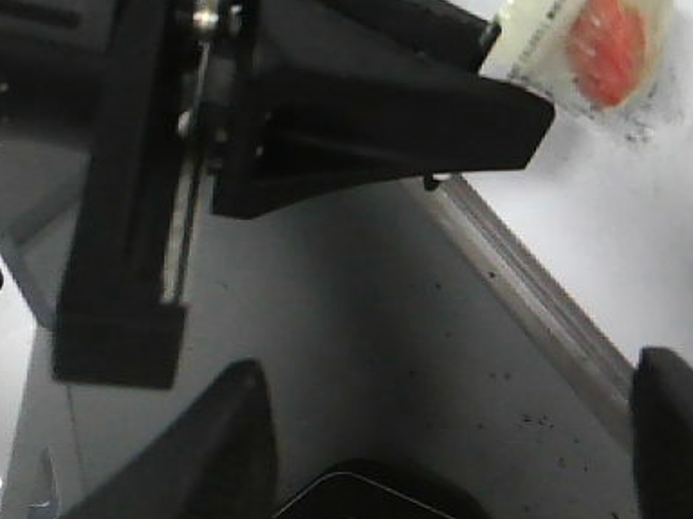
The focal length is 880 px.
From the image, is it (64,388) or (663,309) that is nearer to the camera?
(663,309)

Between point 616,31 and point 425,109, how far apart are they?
0.143 ft

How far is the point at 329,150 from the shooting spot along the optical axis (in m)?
0.197

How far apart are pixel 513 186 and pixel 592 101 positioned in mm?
64

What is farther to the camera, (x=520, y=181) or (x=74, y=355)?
(x=520, y=181)

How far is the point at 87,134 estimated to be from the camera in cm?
17.7

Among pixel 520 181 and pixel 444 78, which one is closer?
pixel 444 78

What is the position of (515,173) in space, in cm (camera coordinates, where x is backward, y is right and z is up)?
(-25.2, 4.9, 2.5)

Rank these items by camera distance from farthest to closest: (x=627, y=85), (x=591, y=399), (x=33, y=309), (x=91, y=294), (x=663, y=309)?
1. (x=33, y=309)
2. (x=591, y=399)
3. (x=663, y=309)
4. (x=627, y=85)
5. (x=91, y=294)

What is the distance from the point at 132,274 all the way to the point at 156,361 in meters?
0.018

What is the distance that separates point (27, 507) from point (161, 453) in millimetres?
390

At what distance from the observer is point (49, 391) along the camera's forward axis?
44.4cm

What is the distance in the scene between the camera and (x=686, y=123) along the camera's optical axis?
202mm

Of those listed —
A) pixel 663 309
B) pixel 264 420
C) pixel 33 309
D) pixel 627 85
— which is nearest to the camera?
pixel 264 420

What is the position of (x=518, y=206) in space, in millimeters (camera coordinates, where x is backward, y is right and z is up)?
(-254, 50, 15)

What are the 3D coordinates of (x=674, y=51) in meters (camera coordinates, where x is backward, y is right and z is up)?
(-0.198, 0.077, 0.049)

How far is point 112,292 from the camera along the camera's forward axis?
0.151m

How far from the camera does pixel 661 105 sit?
20.6 centimetres

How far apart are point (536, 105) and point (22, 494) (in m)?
0.350

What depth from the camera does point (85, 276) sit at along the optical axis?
0.149 m

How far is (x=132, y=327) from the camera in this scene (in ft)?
0.510

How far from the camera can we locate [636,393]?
4.14 inches
